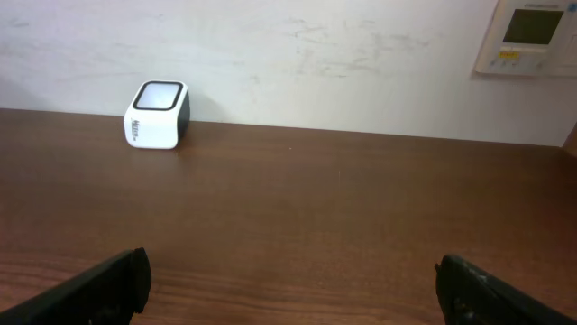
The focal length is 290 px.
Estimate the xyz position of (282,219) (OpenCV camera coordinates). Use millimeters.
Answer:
(-4, 74, 371)

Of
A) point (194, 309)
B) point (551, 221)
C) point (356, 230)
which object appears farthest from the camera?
point (551, 221)

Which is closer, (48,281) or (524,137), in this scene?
(48,281)

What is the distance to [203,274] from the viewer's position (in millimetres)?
292

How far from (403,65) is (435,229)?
12.86 inches

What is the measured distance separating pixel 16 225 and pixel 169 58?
373mm

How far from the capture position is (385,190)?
1.450 ft

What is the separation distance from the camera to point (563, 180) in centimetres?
50.3

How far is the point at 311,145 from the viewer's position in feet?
1.829

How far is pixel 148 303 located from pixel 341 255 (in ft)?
0.647

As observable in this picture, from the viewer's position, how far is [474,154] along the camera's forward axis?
0.566m

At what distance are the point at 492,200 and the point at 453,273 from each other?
1.436 ft

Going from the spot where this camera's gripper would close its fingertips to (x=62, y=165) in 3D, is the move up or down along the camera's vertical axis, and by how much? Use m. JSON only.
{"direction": "up", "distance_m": 0.028}

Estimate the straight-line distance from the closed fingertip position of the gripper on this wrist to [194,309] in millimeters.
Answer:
208

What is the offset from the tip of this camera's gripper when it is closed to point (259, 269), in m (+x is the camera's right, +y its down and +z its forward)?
(-0.027, 0.076, 0.206)

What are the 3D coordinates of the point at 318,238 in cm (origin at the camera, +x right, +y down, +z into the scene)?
(3.9, 9.1, 34.5)

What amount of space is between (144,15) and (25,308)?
1.971 feet

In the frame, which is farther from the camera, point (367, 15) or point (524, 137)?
point (524, 137)

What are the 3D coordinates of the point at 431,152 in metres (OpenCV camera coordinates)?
(0.283, -0.018, 0.567)

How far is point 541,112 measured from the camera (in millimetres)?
582

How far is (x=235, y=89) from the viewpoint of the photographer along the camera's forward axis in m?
0.597

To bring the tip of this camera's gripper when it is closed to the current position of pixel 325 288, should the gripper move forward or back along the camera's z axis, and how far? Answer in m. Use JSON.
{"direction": "forward", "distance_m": 0.191}

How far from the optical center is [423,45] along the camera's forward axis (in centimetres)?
53.3

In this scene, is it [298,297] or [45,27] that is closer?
[298,297]

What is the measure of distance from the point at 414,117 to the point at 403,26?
0.595 ft

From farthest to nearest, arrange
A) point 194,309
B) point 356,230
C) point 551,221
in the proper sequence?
1. point 551,221
2. point 356,230
3. point 194,309

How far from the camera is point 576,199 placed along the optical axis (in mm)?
451
